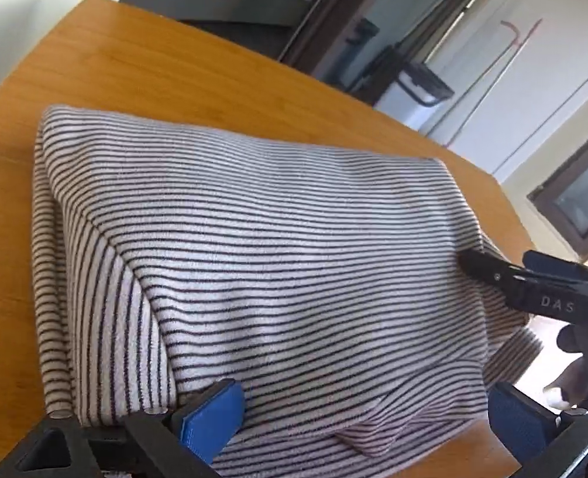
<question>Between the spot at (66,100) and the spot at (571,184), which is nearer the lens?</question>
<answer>the spot at (66,100)</answer>
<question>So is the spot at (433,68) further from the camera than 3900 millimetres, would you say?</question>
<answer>nope</answer>
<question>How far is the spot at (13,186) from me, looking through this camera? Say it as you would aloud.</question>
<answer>one hundred eighty-one millimetres</answer>
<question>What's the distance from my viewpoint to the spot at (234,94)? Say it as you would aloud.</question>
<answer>three hundred forty-five millimetres</answer>
